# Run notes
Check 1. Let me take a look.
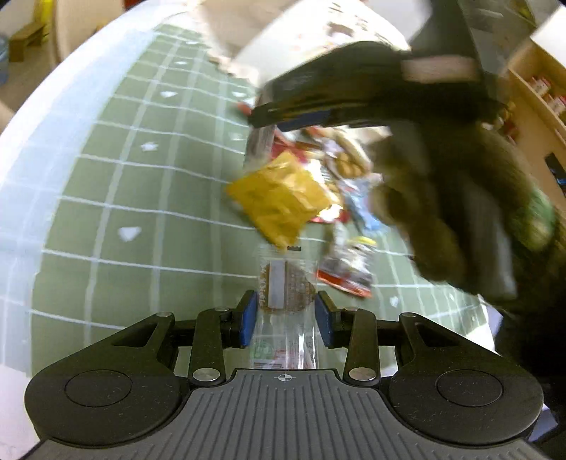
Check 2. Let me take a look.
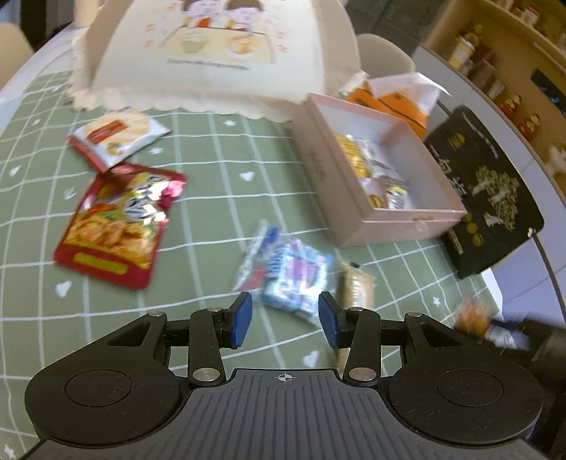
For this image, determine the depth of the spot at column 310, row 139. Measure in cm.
31.3
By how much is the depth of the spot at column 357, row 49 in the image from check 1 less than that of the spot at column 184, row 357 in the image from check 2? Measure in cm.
6.8
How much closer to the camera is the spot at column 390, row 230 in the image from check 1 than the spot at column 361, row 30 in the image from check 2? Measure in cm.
93.6
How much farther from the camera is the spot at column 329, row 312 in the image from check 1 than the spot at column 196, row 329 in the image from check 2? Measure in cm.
2.5
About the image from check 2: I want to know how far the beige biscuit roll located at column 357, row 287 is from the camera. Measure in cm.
24.1
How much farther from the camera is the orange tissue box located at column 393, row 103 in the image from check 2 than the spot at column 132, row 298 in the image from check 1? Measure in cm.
23.5
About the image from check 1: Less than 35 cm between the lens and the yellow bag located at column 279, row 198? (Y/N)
Y
